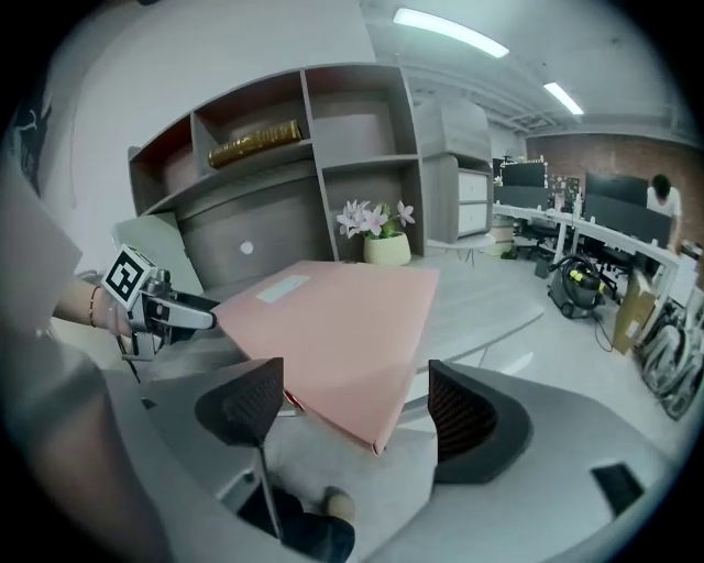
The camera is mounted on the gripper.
The difference in camera distance, the spot at [292, 217] minus the spot at [314, 132], is 0.194 meters.
Comparing the spot at [226, 318] and the spot at [200, 238], the more distant object is the spot at [200, 238].
From the lens, the spot at [477, 305] is about 0.233 meters away.
The spot at [462, 295] lies at roughly 0.267 meters from the camera.
Looking through the camera, the spot at [476, 300] is about 0.244 meters away.
